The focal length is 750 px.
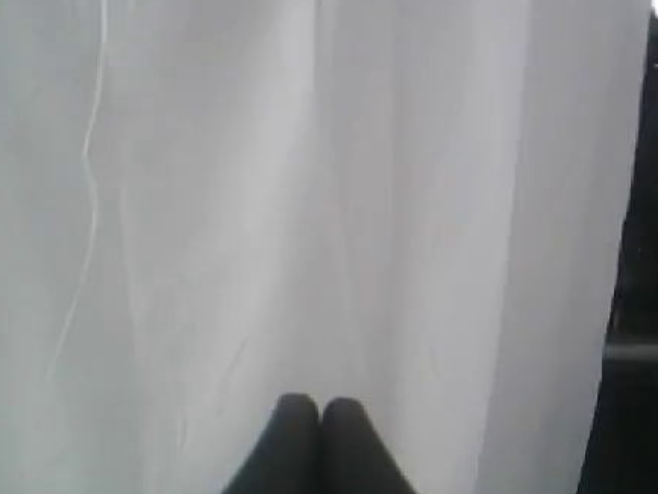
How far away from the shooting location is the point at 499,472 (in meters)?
0.721

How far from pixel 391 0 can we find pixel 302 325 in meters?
0.282

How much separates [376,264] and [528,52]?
21.0cm

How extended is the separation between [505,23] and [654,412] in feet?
6.228

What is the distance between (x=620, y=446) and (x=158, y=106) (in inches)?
79.12

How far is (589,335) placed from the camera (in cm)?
67.7

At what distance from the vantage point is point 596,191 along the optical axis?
630mm

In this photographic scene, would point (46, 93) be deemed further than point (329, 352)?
No

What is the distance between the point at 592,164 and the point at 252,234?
288mm

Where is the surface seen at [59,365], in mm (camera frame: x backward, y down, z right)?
(-667, 106, -240)

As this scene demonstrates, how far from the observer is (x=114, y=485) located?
2.346ft

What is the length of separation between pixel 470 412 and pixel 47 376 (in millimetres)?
387

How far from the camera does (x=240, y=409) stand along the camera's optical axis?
694 millimetres

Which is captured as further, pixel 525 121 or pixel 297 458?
pixel 525 121

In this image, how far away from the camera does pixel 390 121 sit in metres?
0.604

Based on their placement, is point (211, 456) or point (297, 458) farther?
point (211, 456)

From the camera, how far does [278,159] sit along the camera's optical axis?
0.610m

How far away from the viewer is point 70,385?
675 mm

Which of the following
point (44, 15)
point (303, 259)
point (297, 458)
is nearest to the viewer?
point (297, 458)

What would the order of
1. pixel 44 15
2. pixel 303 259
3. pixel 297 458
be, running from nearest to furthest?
pixel 297 458, pixel 44 15, pixel 303 259

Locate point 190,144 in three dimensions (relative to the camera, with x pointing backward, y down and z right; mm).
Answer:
(-603, -83, -112)

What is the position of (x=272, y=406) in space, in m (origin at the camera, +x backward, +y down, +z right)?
(-0.693, 0.149, -0.053)

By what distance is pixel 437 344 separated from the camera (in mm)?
675
